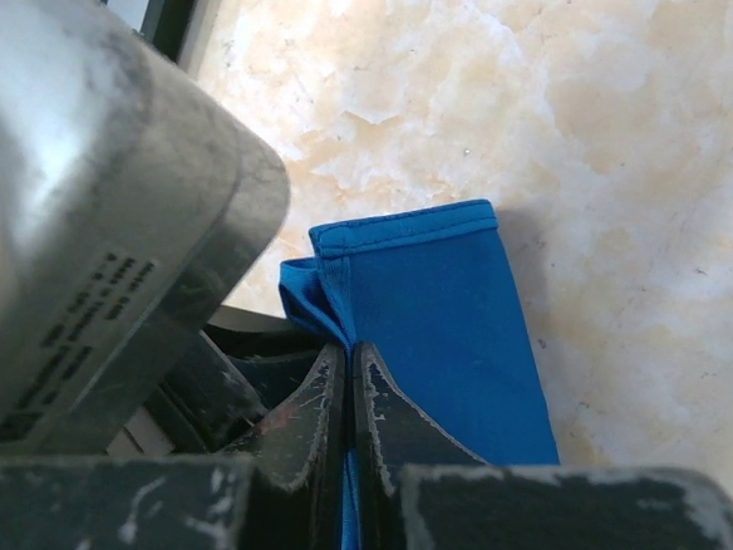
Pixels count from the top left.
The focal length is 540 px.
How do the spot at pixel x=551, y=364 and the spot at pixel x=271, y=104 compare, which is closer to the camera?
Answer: The spot at pixel x=551, y=364.
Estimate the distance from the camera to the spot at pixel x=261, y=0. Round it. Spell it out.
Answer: Ten inches.
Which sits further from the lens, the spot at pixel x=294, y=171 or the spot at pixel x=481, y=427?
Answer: The spot at pixel x=294, y=171.
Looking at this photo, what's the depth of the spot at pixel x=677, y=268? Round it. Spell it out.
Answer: Six inches.
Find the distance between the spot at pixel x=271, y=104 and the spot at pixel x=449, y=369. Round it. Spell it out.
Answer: Six inches.
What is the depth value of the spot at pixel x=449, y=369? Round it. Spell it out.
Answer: Six inches.
